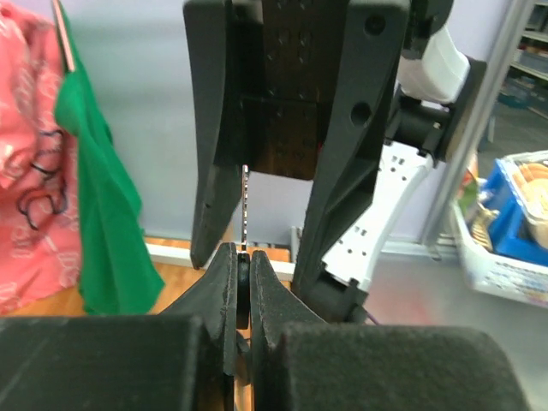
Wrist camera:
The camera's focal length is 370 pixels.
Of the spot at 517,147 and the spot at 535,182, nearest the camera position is the spot at 535,182.
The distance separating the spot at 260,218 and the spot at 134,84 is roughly 37.9 cm.
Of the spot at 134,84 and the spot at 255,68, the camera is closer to the spot at 255,68.
